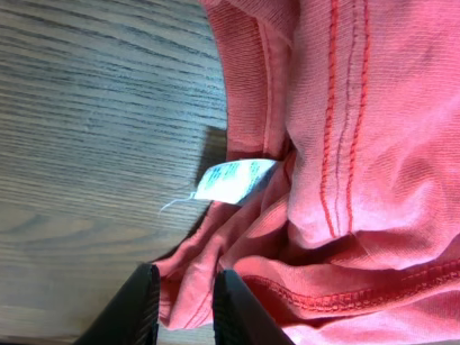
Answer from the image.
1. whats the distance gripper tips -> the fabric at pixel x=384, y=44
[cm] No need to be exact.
about 8 centimetres
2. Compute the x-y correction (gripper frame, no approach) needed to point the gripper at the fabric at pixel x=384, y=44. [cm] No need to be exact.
5 centimetres to the right, 6 centimetres up
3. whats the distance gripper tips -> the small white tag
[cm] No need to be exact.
about 7 centimetres
